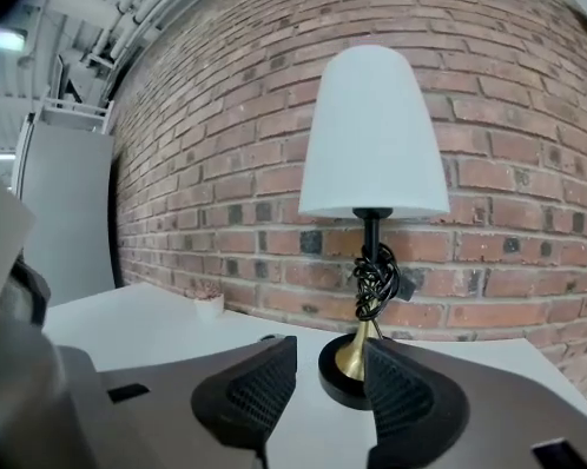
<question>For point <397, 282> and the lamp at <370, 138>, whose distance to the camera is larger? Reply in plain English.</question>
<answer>Between the lamp at <370, 138> and point <397, 282>, the one that lies farther from the camera is point <397, 282>.</answer>
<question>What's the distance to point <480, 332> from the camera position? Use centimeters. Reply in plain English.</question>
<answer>The camera is separated from point <480, 332> by 17.6 centimeters.</answer>
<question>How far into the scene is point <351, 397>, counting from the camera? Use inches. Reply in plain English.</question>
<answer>Point <351, 397> is at a depth of 5.4 inches.</answer>
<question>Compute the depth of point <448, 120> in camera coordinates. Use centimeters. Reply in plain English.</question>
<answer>In camera coordinates, point <448, 120> has a depth of 19.7 centimeters.</answer>
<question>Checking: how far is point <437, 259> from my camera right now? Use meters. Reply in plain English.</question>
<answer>Point <437, 259> sits 0.218 meters from the camera.</answer>
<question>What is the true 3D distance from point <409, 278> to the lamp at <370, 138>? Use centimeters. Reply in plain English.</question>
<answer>Between point <409, 278> and the lamp at <370, 138>, the distance is 22.5 centimeters.</answer>
